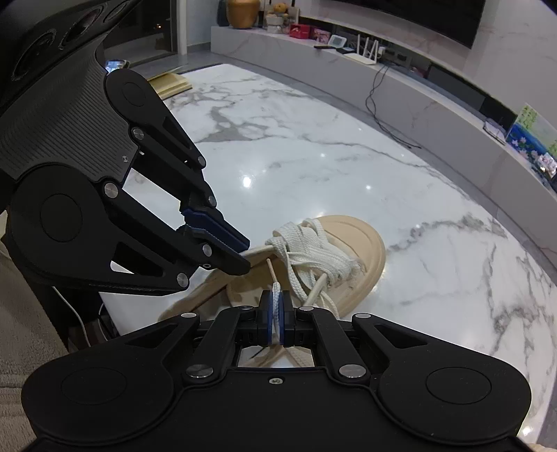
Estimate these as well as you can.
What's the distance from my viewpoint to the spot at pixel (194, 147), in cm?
15.4 cm
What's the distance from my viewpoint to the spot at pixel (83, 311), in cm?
32.7 cm
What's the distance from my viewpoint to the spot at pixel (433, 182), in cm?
42.6 cm
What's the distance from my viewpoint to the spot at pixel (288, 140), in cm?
44.3 cm
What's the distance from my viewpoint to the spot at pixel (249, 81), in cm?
61.9 cm
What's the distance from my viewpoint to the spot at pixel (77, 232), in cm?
7.3 cm
